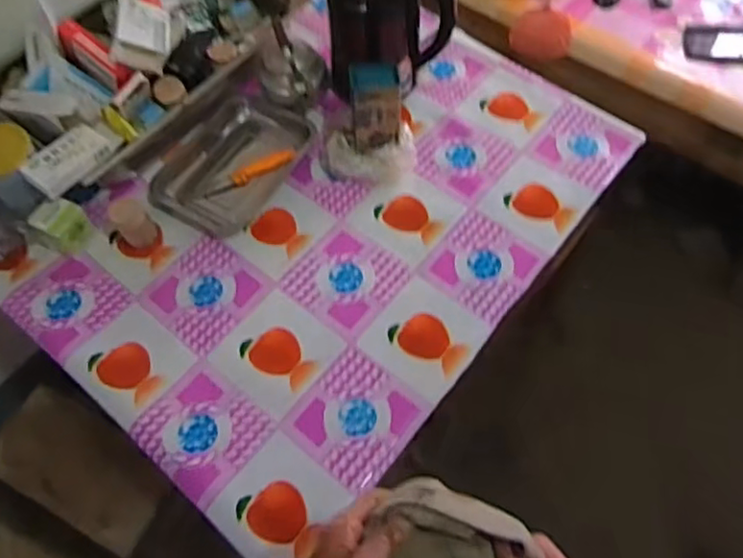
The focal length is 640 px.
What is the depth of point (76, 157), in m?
0.947
